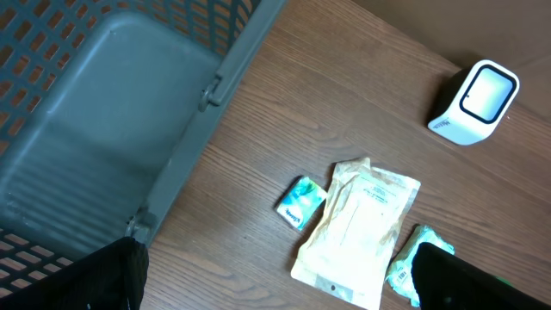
Q1. If the items were listed from top to bottom as they appear in the image, would the beige pouch come after the white barcode scanner?
A1. yes

Q2. Which sits closer to the frame's left border: the beige pouch or the white barcode scanner?
A2. the beige pouch

Q3. Which direction, right or left, must x grow across the image so that the beige pouch gets a smaller x than the white barcode scanner?
A3. right

Q4. Suppose the wrist-camera picture is spun 180 degrees. Of the white barcode scanner or the beige pouch, which ends up closer to the image's top?
A4. the beige pouch

